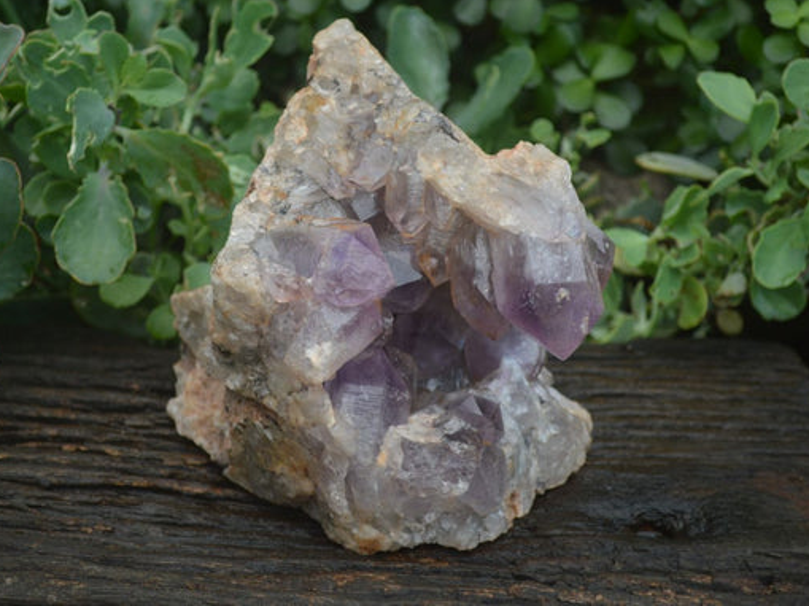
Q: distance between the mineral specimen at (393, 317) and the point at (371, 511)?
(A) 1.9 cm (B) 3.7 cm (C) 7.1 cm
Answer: C
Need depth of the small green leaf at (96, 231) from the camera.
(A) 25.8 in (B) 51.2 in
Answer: A
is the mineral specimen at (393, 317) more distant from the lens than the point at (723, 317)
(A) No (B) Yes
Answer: A
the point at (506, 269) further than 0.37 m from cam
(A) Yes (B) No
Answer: A
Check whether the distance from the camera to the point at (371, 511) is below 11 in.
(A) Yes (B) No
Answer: B
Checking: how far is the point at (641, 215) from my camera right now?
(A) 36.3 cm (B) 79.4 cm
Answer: B
